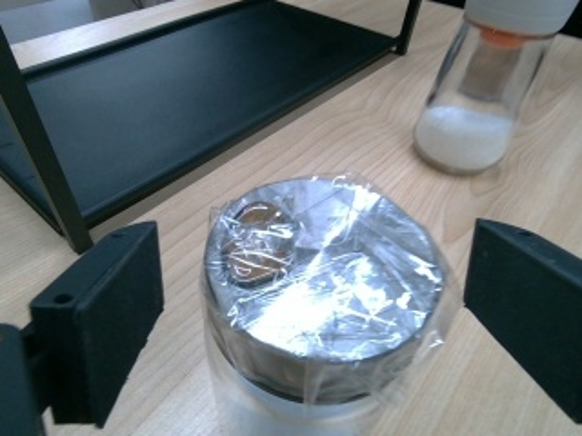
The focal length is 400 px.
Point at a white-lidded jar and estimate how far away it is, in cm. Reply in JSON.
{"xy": [464, 126], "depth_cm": 32.7}
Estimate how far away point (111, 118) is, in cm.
39.7
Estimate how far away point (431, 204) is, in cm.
34.9
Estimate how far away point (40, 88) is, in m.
0.432
